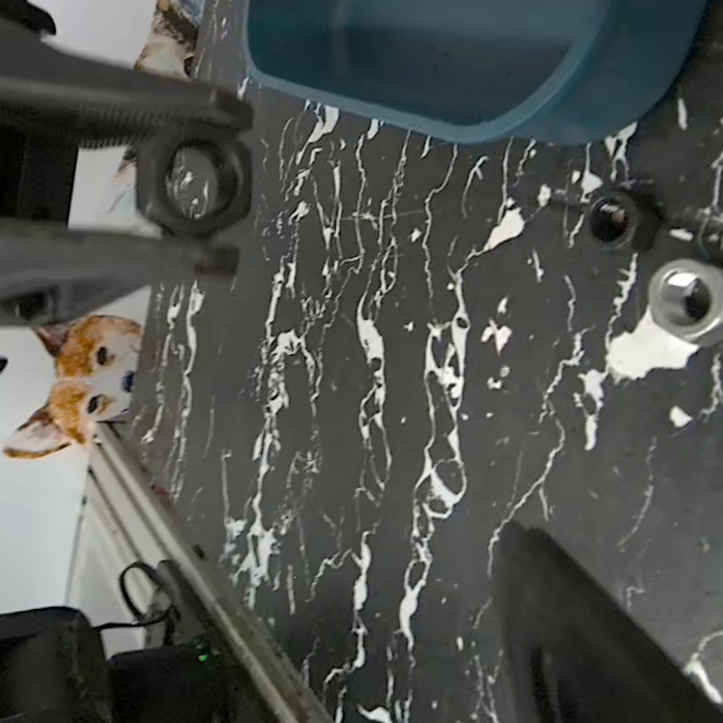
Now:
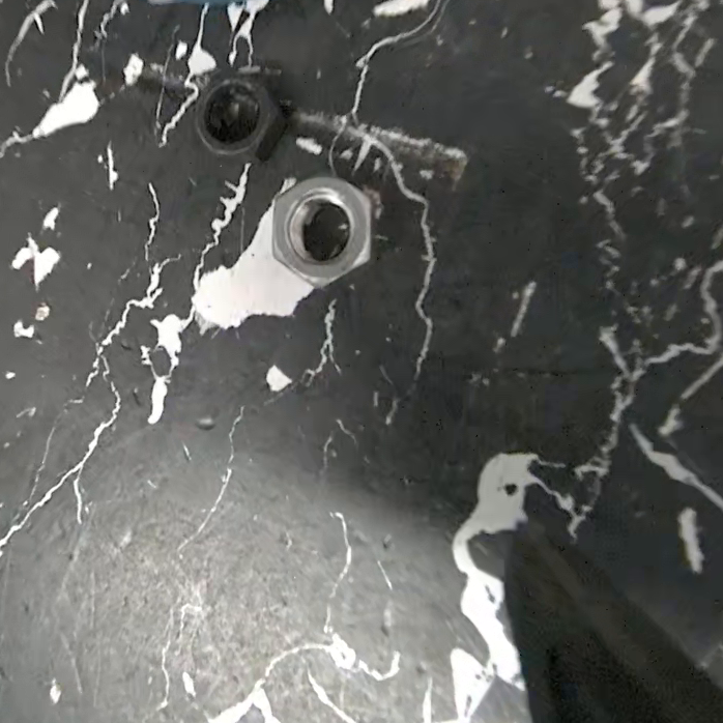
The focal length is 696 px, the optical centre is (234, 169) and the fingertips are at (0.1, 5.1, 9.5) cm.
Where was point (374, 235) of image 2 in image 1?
out of view
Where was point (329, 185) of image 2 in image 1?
[684, 267]
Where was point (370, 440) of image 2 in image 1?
out of view
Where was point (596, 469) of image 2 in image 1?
out of view
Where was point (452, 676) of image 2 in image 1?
out of view
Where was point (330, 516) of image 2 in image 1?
out of view
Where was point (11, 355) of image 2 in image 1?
[489, 401]
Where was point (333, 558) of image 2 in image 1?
out of view
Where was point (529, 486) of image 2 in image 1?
out of view
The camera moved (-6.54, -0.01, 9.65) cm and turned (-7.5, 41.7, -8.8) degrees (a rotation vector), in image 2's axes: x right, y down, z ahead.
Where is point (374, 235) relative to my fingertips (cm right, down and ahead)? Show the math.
Same point in image 1: out of view, so can't triangulate
Depth by eye ≈ 17.3 cm
Right of the camera = (x − centre x) × depth / focal length = (374 − 234) × 17.3 / 696 = 3.5 cm
Down from the camera = (y − centre y) × depth / focal length = (235 − 169) × 17.3 / 696 = 1.6 cm
From the fingertips = (right, down, depth) − fingertips = (3.5, 1.6, 17.3) − (0.1, 5.1, 9.5) = (3.4, -3.5, 7.8) cm
If I closed now, would that point be between the fingertips? no
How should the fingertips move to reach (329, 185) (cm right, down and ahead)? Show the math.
Same point in image 1: (684, 267)
Lens distortion: small
Without the rotation = (684, 267) rotated by (7.5, -41.7, 8.8) degrees = (116, 185)
Parallax in x = 116 − 329 = -213 px
Pixels from centre = 116 − 234 = -118 px
Depth = (focal length × move right − pixels from centre × move ahead) / parallax = (696 × (-6.54) − (-118) × 9.65) / (-213) = (-4551.84 − (-1138.7)) / (-213) = -3413.14 / (-213) = 16.0 cm
Right of the camera = (x − centre x) × depth / focal length = (329 − 234) × 16.0 / 696 = 2.2 cm
Down from the camera = (y − centre y) × depth / focal length = (185 − 169) × 16.0 / 696 = 0.4 cm
From the fingertips = (right, down, depth) − fingertips = (2.2, 0.4, 16.0) − (0.1, 5.1, 9.5) = (2.1, -4.7, 6.5) cm
If I closed now, would that point be between the fingertips? no
